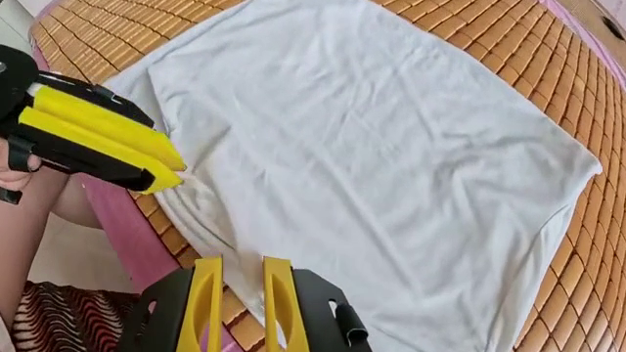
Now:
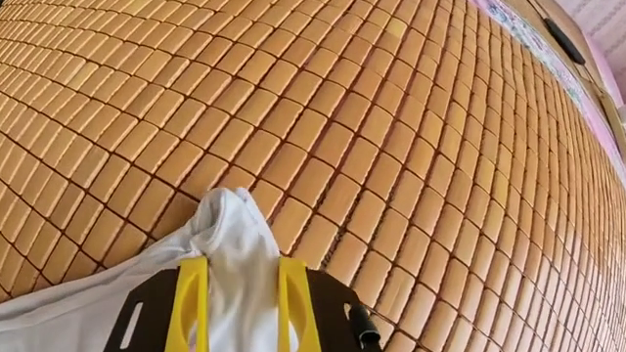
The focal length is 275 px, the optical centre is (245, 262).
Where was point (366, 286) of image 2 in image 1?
[583, 251]
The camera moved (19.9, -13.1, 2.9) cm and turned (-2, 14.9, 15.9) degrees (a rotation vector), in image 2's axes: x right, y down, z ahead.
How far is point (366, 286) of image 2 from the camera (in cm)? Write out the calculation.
Same point in image 1: (583, 251)
Lens distortion: too large to triangulate
Depth ≈ 20.8 cm
